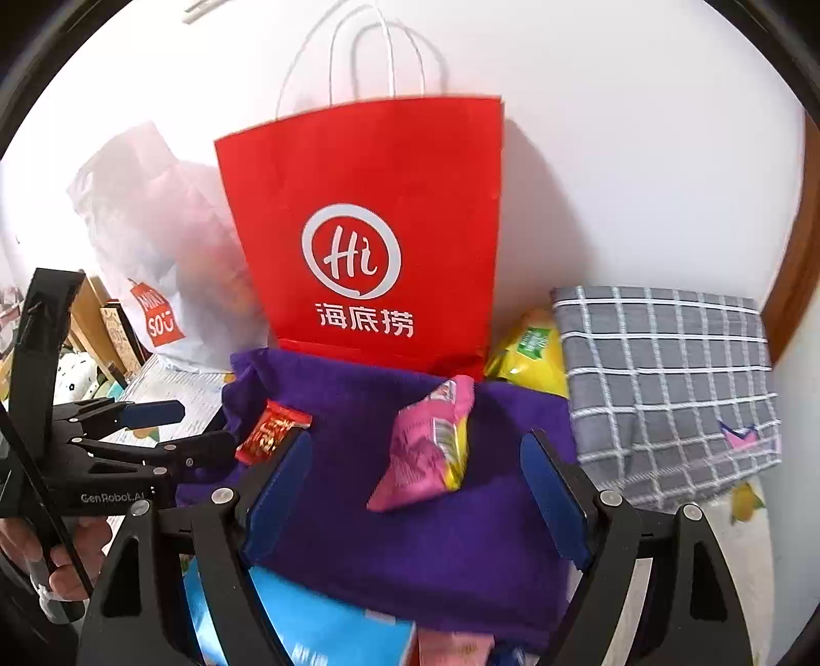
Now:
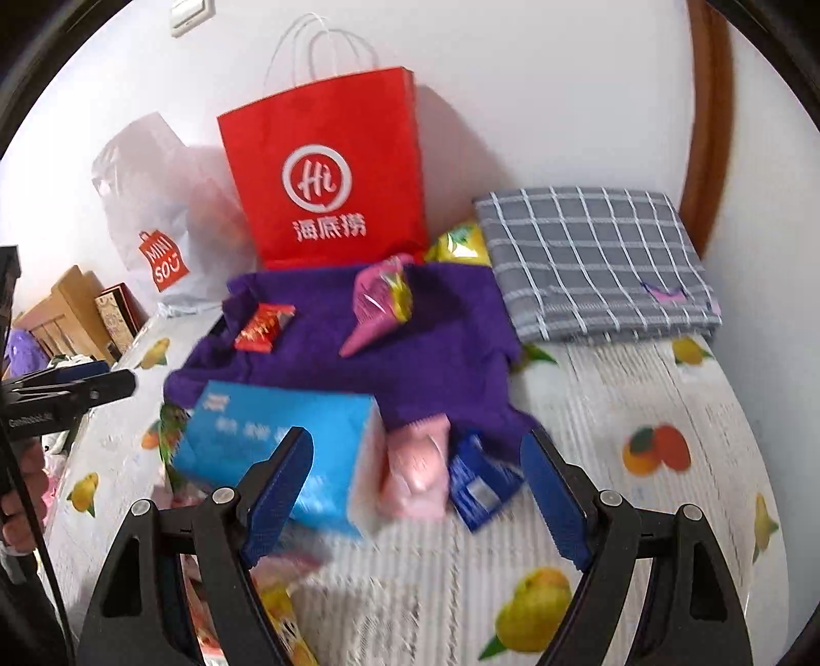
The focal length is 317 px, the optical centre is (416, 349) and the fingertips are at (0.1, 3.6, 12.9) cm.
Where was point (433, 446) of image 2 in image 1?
[471, 658]
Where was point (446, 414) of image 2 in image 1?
[492, 633]
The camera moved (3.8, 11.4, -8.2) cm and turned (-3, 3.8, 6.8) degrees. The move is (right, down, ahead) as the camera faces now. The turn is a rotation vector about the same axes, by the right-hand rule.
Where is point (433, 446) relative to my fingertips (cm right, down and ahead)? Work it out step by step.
Match in image 1: (471, 658)
Lens distortion: too large to triangulate
Depth ~ 21.9 cm
Right of the camera ~ 1.2 cm
Down from the camera ~ 7.0 cm
Offset = (right, down, depth) - fingertips = (1.2, 7.0, 21.9) - (0.1, 3.6, 12.9) = (1.1, 3.4, 9.0) cm
Between the fingers? no
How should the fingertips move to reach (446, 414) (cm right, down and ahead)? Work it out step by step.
Match in image 1: (492, 633)
Lens distortion: too large to triangulate
Depth ~ 22.5 cm
Right of the camera = (x - centre x) * depth / focal length = (446 - 416) * 22.5 / 317 = 2.1 cm
Down from the camera = (y - centre y) * depth / focal length = (414 - 349) * 22.5 / 317 = 4.6 cm
Offset = (right, down, depth) - fingertips = (2.1, 4.6, 22.5) - (0.1, 3.6, 12.9) = (2.0, 1.0, 9.6) cm
Between the fingers? no
